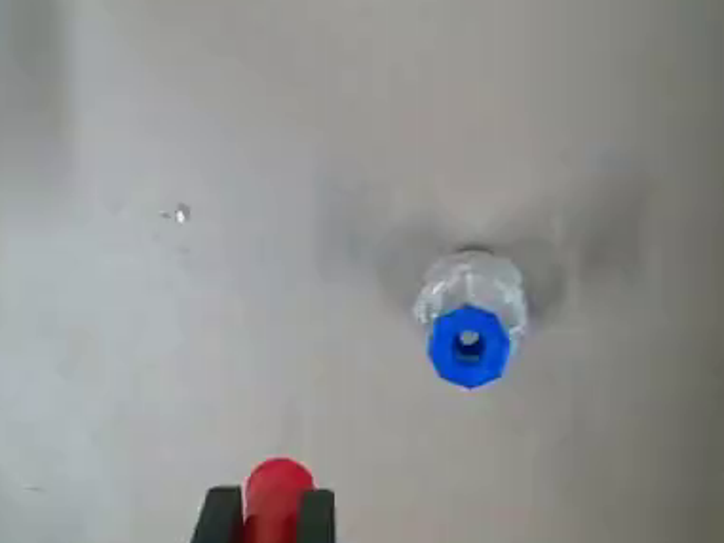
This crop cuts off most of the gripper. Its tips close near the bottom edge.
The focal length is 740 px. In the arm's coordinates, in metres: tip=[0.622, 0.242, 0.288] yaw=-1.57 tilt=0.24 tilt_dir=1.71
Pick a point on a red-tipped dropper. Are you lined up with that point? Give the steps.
Red-tipped dropper: pixel (274, 538)
Where the gripper would land: (273, 524)
Offset right in the image ≈ 0.004 m
Offset up in the image ≈ 0.004 m
Image right, in the arm's axes = (cos(yaw), sin(yaw)) = (cos(-1.57), sin(-1.57)) = (0.001, -1.000)
Image up, in the arm's axes = (-sin(yaw), cos(yaw)) = (1.000, 0.001)
Move = offset right × image right + offset up × image up = 0.004 × (0.001, -1.000) + 0.004 × (1.000, 0.001) = (0.004, -0.004) m
New position = tip + move = (0.622, 0.242) + (0.004, -0.004) = (0.626, 0.238) m
Distance to move = √(0.004² + (-0.004)²) = 0.006 m
Lined up (within 0.02 m)? 0.006 < 0.02, so yes
